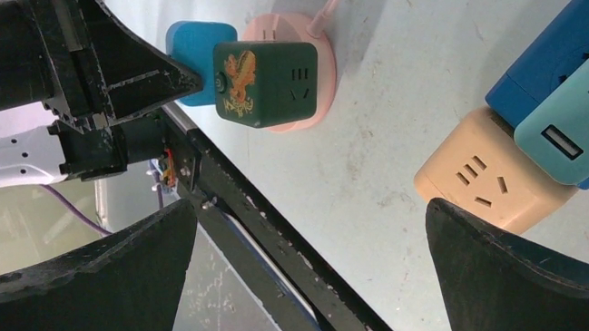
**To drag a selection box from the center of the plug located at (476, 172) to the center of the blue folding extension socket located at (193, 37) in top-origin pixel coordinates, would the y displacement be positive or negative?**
negative

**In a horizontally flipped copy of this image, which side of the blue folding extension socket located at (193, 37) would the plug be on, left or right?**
left

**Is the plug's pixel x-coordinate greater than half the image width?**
yes

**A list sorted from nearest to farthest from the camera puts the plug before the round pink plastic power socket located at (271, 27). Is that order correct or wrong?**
correct

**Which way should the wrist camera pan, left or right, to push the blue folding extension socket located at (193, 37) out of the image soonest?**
right

